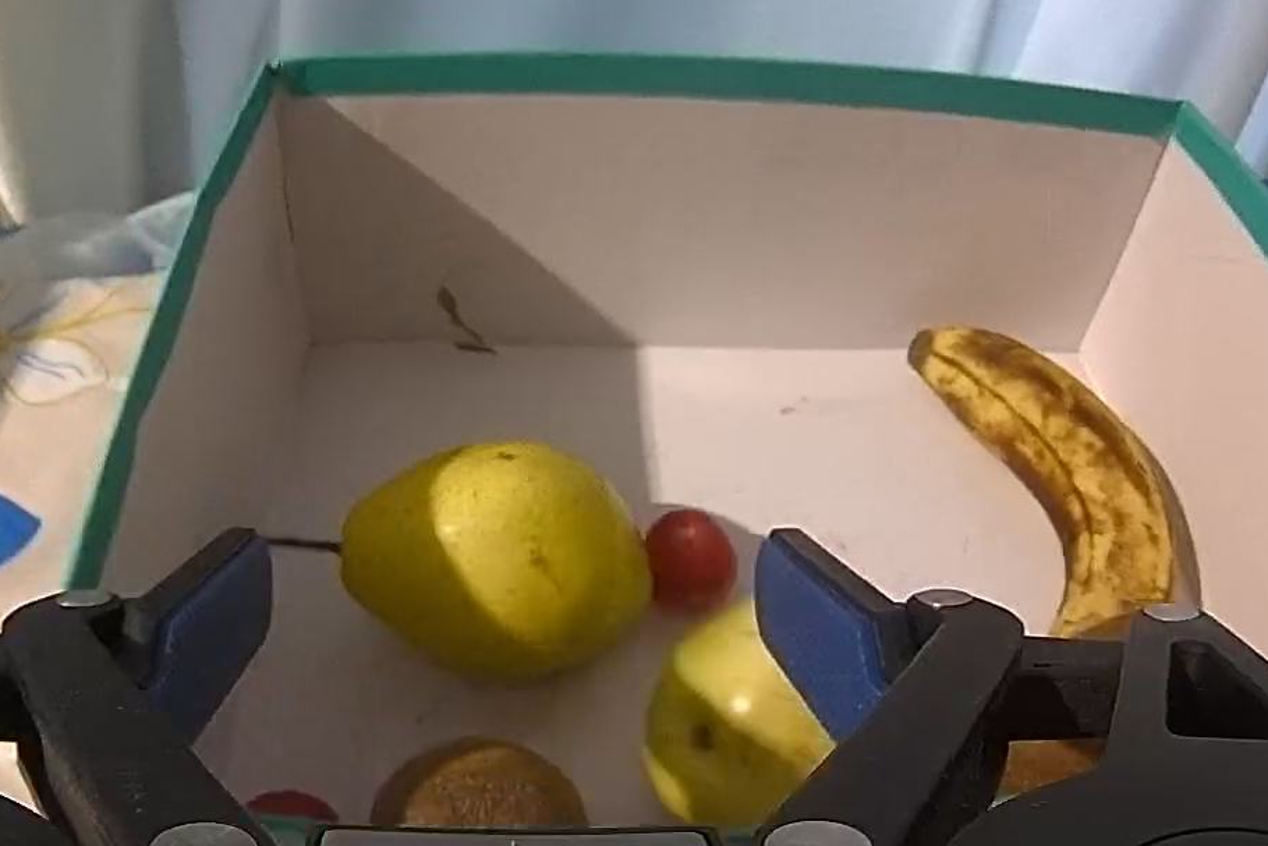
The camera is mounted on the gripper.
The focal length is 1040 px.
Query: Can I get the width of the pear at pixel [502, 559]? Tell me briefly.
Result: The pear at pixel [502, 559] is roughly 5.9 cm across.
Query: I want to know how far the pear at pixel [502, 559] is from the camera. Use a full sentence.
Result: The pear at pixel [502, 559] is at a depth of 21.6 cm.
Query: Measure the straight-line distance from the box at pixel [672, 271] to the pear at pixel [502, 559]. Use a full sentence.
Result: The distance separating the box at pixel [672, 271] and the pear at pixel [502, 559] is roughly 13.8 cm.
